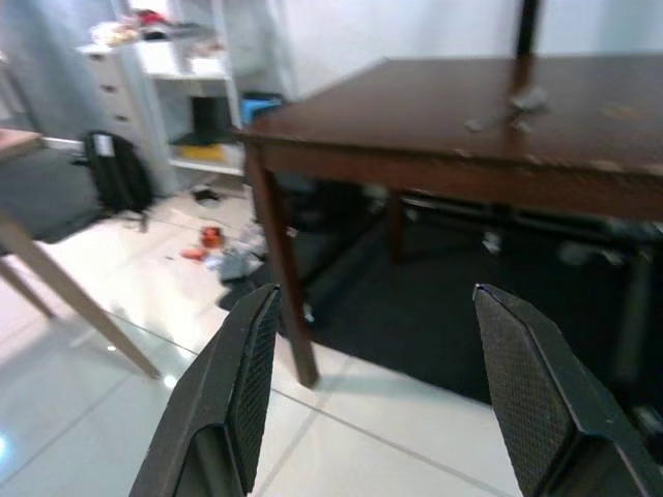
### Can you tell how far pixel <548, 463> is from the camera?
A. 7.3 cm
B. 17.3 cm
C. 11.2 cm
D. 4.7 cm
A. 7.3 cm

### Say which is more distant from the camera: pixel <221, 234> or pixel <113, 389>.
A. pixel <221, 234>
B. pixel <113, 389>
A. pixel <221, 234>

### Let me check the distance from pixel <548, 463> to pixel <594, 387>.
1.5 cm.

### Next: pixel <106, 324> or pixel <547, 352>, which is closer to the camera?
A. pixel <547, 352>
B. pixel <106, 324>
A. pixel <547, 352>

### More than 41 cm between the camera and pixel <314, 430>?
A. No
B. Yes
B. Yes

